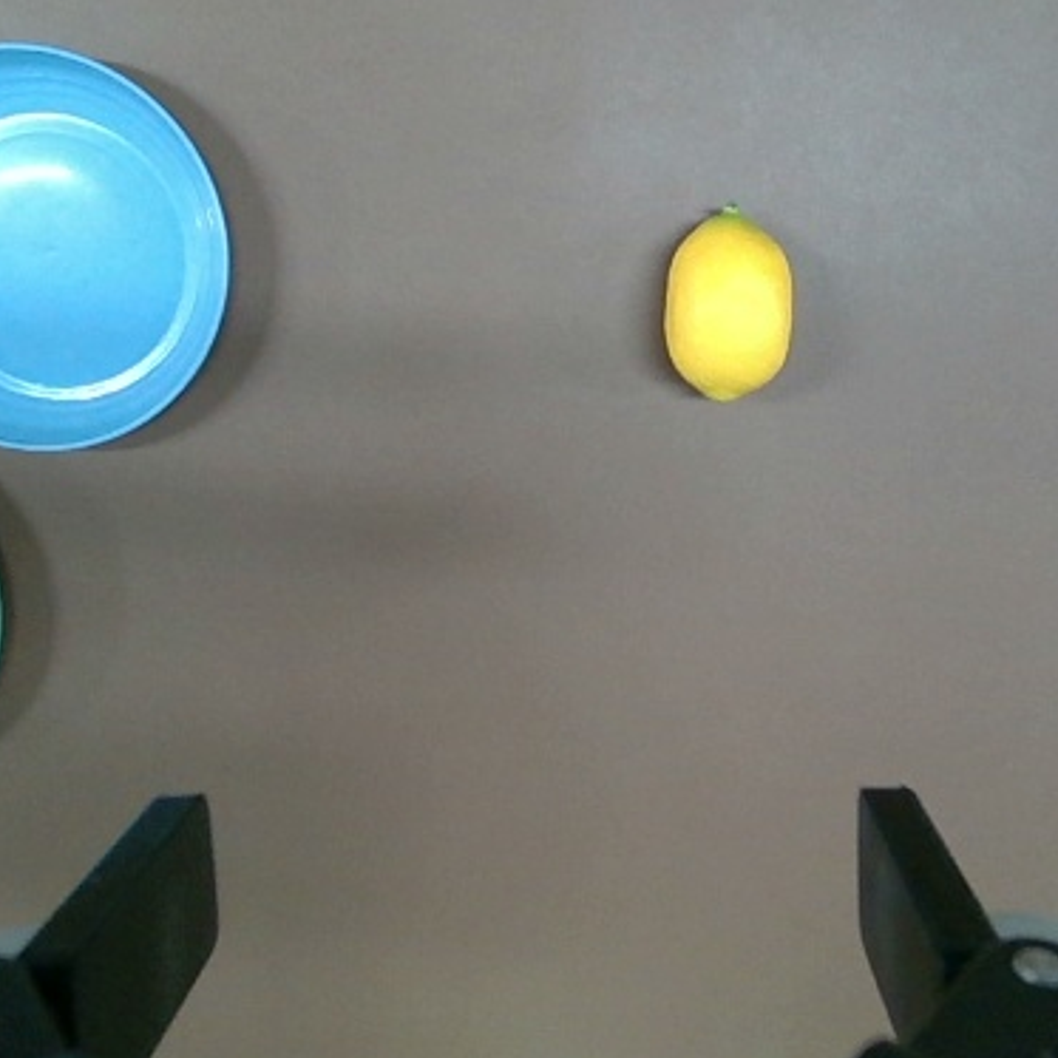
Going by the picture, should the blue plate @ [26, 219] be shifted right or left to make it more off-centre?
Left
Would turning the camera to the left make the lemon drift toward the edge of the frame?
Yes
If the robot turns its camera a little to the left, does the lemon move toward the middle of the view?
No
